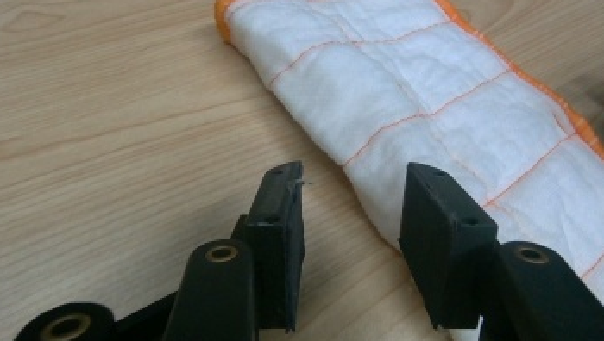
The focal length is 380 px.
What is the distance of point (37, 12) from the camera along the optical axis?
0.526 feet

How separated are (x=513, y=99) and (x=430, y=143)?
2.79 inches

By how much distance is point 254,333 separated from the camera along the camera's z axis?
5.4 centimetres

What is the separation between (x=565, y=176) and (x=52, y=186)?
0.191m

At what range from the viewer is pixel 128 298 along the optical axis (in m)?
0.109

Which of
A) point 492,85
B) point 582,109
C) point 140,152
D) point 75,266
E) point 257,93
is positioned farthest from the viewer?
point 582,109

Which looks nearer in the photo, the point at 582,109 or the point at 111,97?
the point at 111,97

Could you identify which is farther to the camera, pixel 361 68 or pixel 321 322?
pixel 361 68

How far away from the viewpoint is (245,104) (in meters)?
0.156

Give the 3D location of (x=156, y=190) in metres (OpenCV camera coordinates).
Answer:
(-0.049, 0.007, 0.129)

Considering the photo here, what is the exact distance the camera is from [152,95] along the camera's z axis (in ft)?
0.490

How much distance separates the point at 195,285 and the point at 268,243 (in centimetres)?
1.7

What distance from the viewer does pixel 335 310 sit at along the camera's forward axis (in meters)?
0.118

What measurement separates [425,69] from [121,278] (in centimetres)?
15.0

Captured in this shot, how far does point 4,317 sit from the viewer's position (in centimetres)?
10.1

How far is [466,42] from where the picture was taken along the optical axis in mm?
197

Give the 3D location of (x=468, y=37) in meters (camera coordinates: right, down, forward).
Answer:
(0.091, -0.073, 0.203)

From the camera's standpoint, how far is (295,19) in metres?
0.154

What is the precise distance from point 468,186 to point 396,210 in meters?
0.039

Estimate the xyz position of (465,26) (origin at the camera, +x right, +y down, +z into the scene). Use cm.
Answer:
(9.2, -8.1, 20.8)

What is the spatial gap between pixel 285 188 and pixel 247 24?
9.2 cm

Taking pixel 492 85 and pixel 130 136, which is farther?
pixel 492 85

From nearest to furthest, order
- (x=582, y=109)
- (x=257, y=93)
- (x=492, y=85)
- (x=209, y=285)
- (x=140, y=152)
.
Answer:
(x=209, y=285), (x=140, y=152), (x=257, y=93), (x=492, y=85), (x=582, y=109)
